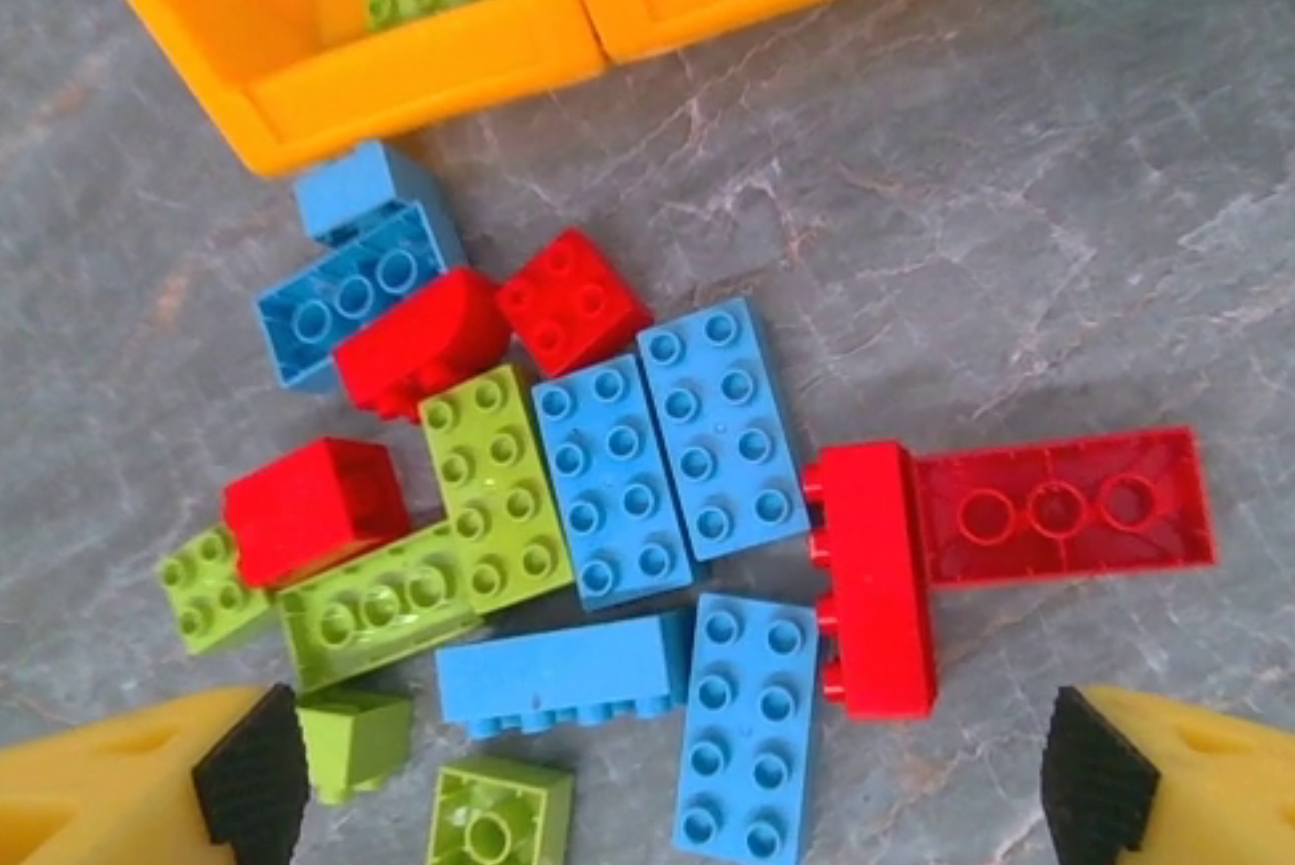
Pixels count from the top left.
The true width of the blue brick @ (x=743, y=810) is 3.2 cm.
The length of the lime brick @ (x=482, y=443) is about 6.2 cm.
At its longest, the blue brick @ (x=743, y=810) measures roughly 6.3 cm.
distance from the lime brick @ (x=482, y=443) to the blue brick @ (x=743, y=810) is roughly 11.9 cm
